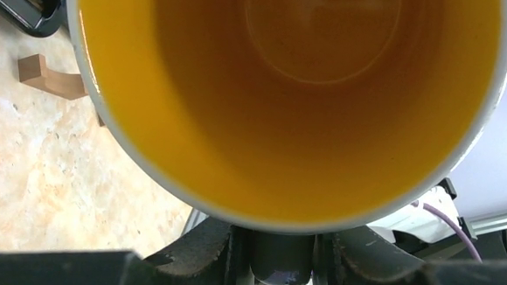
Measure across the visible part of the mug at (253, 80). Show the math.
True size ≈ 8.2 cm
Edge pixels: (85, 80), (505, 80)
Size in pixels = 505 - 85 = 420 px
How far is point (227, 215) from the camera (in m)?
0.079
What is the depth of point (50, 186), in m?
0.384
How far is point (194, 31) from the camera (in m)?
0.115
